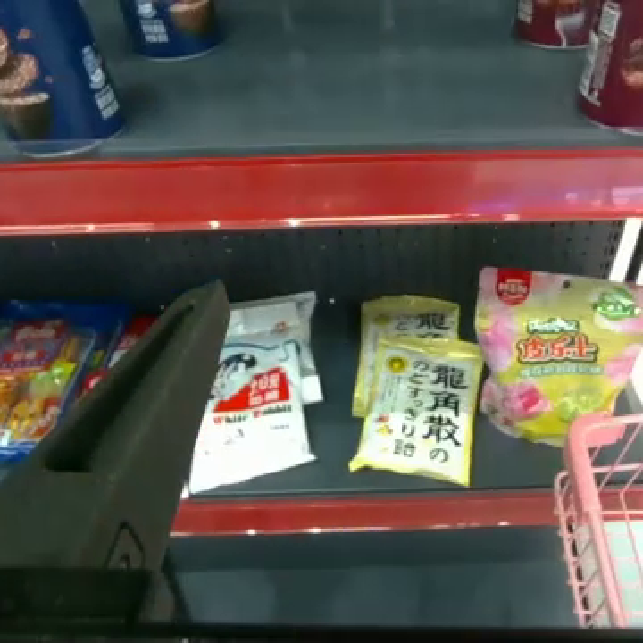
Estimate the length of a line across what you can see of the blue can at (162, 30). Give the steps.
Real span: about 6.2 cm
Edge pixels: (129, 30), (218, 30)
Apparent span = 218 - 129 = 89 px
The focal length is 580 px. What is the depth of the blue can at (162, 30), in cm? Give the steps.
Distance from the camera = focal length * real span / apparent span = 580 * 6.2 / 89 = 40.4 cm
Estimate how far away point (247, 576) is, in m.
0.973
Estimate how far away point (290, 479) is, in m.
0.648
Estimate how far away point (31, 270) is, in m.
0.789
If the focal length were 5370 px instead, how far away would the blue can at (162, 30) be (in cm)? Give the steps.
Distance from the camera = focal length * real span / apparent span = 5370 * 6.2 / 89 = 374.1 cm
